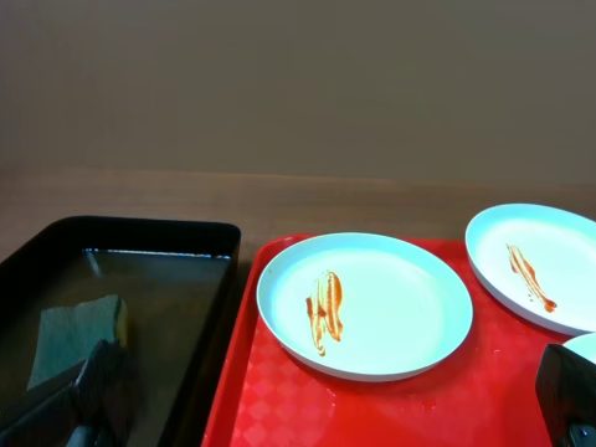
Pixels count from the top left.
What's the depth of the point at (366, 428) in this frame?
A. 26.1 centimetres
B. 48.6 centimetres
A

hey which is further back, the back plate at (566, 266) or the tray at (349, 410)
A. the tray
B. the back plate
B

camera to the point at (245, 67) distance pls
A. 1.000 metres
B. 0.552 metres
B

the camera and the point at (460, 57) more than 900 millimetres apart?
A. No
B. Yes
A

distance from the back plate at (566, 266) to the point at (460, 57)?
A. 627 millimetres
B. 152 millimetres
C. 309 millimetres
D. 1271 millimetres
C

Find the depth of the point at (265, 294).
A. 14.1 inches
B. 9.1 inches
A

